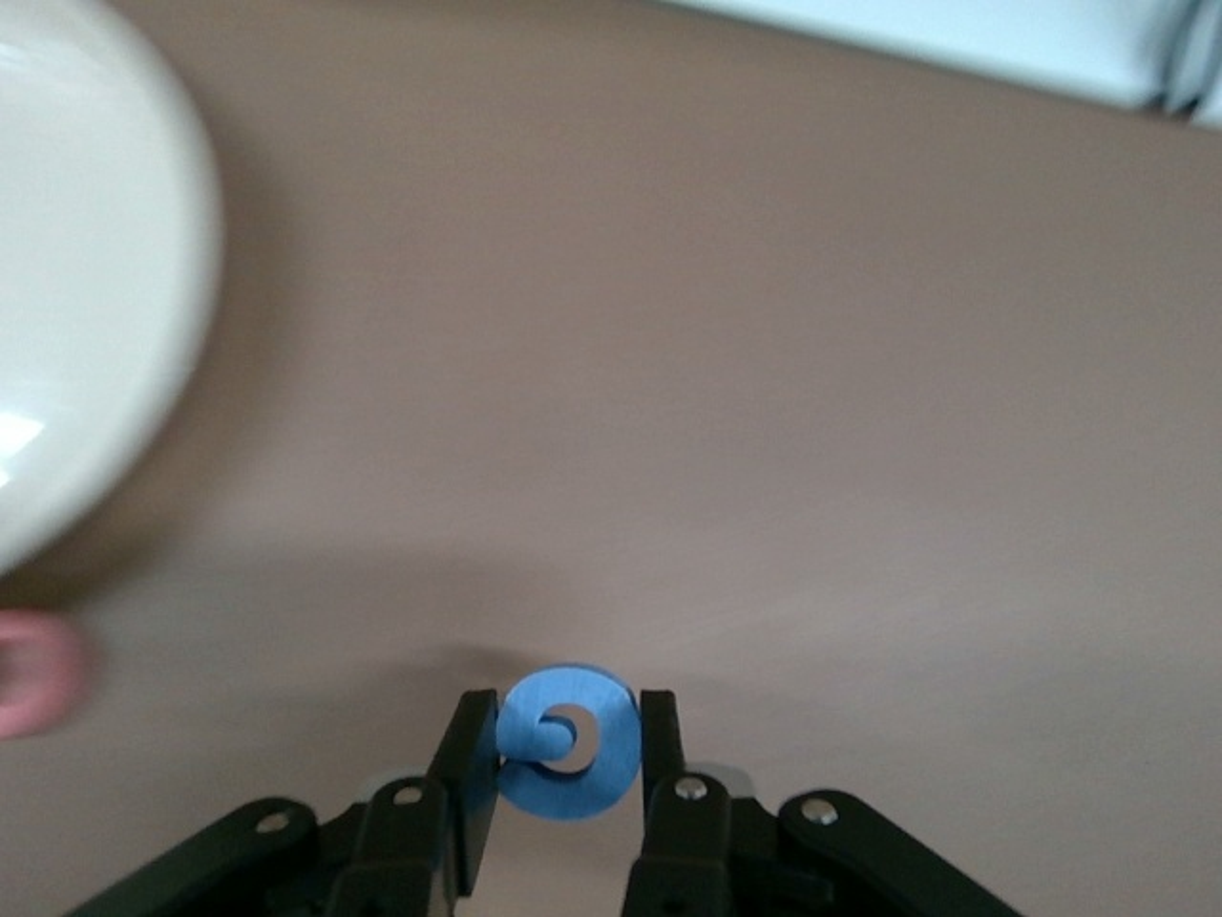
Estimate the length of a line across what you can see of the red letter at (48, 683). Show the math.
Physical size ≈ 3.0 cm
Edge pixels: (48, 612), (48, 728)
Size in pixels = 728 - 612 = 116 px
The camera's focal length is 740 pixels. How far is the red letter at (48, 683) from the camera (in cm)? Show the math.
Depth = focal length * physical size / size in pixels = 740 * 3.0 / 116 = 19.1 cm
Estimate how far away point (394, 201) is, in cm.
23.2
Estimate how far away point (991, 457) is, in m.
0.23
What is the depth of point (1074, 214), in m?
0.26
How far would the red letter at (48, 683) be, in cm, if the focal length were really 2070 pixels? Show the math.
Depth = focal length * physical size / size in pixels = 2070 * 3.0 / 116 = 53.5 cm
